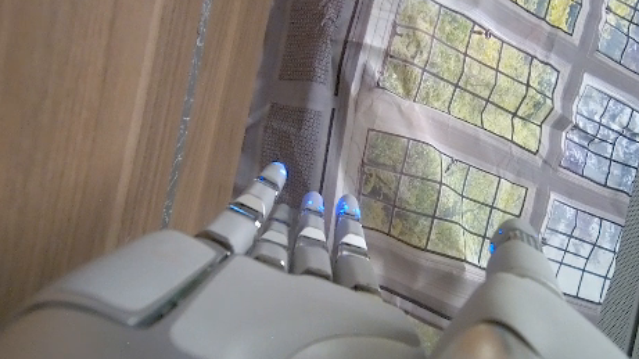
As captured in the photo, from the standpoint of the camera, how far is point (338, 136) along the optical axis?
0.541 metres

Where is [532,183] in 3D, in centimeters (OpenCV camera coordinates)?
(41.8, 0.8, 56.8)

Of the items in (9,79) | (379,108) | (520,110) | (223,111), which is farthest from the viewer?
(520,110)

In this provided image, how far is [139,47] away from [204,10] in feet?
0.363

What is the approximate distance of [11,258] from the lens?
152 millimetres

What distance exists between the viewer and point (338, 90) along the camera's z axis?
0.534 m

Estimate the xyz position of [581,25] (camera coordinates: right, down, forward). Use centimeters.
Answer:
(51.2, -27.7, 57.8)

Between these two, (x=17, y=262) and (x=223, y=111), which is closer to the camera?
(x=17, y=262)

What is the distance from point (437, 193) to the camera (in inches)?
19.77

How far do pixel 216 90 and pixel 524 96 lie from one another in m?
0.538

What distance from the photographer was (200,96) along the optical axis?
0.338m

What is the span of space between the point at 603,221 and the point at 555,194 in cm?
13.6

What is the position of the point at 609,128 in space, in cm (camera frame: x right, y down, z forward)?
(60.4, -9.9, 59.8)

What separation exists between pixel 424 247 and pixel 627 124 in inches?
20.57

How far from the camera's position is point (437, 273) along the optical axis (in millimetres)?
508

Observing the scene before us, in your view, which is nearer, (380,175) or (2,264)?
(2,264)

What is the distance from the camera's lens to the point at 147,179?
10.31 inches

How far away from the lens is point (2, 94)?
0.136m

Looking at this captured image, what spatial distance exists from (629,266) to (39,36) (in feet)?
5.644

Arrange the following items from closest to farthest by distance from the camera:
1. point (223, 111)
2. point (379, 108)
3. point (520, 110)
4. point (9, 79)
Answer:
point (9, 79) → point (223, 111) → point (379, 108) → point (520, 110)

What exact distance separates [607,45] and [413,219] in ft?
1.731

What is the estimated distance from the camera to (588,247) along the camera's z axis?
58.7cm
